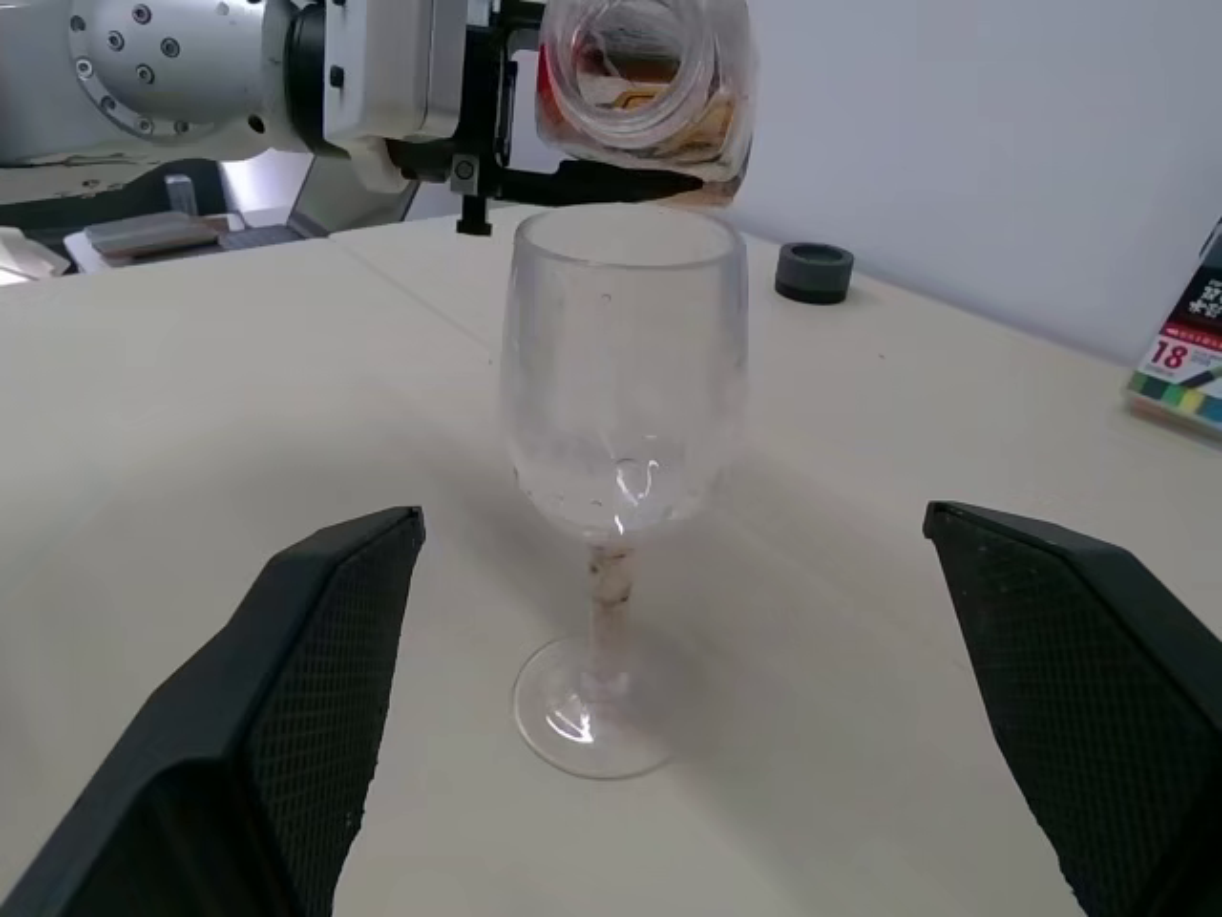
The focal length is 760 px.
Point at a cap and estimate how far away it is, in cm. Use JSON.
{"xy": [812, 272], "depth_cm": 66.7}
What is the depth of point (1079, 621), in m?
0.072
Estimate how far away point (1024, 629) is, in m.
0.081
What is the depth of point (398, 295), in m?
0.646
